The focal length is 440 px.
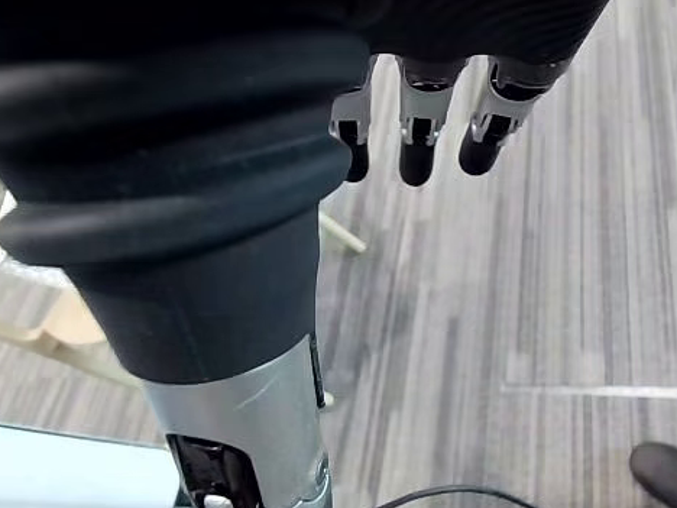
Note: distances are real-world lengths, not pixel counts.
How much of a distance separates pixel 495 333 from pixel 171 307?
29.41 inches

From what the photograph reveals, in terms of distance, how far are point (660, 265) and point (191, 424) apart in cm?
75.1

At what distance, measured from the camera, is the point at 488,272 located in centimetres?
79.7

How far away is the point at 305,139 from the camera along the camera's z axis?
5.8 cm

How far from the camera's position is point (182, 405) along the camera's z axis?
0.222ft

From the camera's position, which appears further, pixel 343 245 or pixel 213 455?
pixel 343 245

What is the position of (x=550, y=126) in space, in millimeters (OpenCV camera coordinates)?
(425, -255, 867)

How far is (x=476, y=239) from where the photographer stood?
849 mm

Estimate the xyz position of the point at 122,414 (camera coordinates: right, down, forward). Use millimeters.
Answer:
(-626, 468, 1304)

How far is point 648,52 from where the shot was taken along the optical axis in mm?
807

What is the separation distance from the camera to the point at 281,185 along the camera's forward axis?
56 mm

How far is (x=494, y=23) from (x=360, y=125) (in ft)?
0.24

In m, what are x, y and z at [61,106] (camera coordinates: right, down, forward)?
(-0.027, -0.014, 0.046)

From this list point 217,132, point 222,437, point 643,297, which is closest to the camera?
point 217,132

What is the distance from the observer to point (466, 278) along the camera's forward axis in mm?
821

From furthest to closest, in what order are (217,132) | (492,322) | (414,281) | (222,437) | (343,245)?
1. (343,245)
2. (414,281)
3. (492,322)
4. (222,437)
5. (217,132)

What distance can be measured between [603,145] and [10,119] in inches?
35.92

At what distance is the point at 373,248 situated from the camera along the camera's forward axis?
1.02 meters

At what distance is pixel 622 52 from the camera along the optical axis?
844 mm

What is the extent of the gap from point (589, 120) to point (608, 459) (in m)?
0.60

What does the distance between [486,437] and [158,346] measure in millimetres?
708

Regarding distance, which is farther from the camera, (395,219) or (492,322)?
(395,219)

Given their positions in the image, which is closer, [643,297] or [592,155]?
[643,297]
